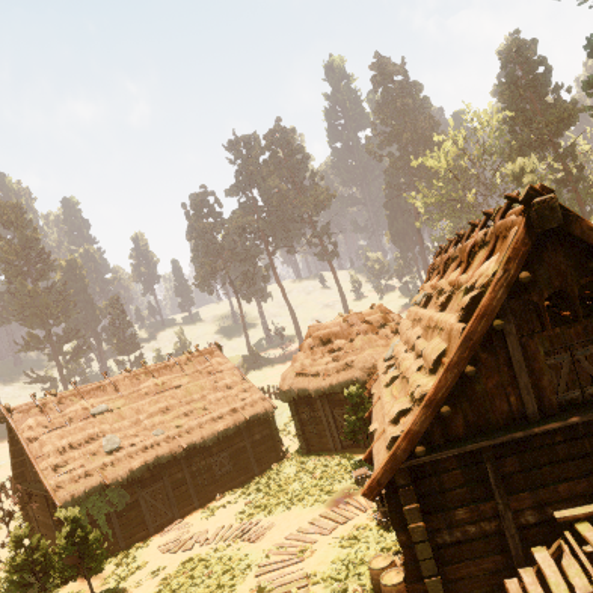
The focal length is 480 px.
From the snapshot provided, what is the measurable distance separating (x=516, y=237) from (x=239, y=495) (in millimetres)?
19226

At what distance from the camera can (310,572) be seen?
13259mm

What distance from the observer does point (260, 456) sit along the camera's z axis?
27916 millimetres

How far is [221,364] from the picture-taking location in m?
30.8

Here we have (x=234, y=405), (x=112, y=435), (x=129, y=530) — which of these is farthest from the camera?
(x=234, y=405)

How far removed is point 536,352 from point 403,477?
3599 mm

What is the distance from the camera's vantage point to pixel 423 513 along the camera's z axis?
363 inches

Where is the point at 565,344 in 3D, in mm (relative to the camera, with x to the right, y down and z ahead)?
(5318, 977, 9226)

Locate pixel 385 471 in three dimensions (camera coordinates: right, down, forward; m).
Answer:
(1.76, 3.45, 9.14)

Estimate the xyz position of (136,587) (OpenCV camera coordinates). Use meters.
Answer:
(-5.78, 10.63, 17.15)

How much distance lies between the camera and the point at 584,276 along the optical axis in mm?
9126

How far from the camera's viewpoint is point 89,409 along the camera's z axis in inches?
998

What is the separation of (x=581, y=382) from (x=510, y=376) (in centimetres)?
138

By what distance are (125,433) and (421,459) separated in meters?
19.2

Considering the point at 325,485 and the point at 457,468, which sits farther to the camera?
the point at 325,485

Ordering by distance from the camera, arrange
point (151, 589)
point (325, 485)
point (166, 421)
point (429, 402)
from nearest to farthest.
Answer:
point (429, 402), point (151, 589), point (325, 485), point (166, 421)

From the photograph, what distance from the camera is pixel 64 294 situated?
74990mm

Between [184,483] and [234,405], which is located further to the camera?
[234,405]

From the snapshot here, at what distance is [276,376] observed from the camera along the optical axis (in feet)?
196

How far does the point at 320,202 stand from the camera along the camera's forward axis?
75966 millimetres

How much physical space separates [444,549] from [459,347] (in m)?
4.09

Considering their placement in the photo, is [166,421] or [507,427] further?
[166,421]

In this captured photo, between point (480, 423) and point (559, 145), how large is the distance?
4910 cm
